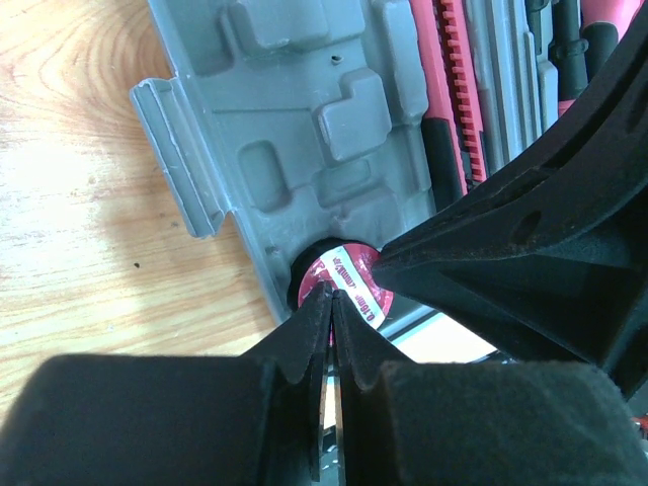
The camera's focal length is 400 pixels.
Would the gripper have to move left or right to meet the moulded plastic tool case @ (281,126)? -> left
What's the approach-axis offset to the moulded plastic tool case from the fingertips? -> around 3.9 centimetres
